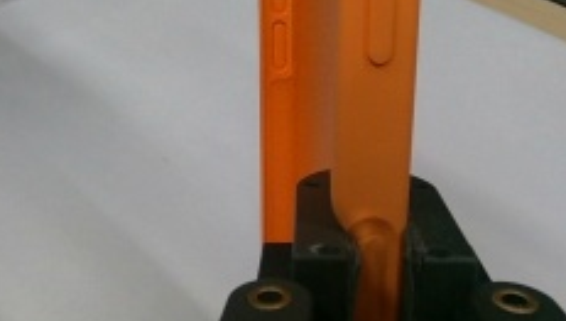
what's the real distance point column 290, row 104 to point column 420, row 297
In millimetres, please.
67 mm
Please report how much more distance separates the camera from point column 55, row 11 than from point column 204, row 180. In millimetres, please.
79 mm
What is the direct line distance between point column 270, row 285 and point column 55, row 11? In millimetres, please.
285 mm
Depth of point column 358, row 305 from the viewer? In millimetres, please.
77 mm
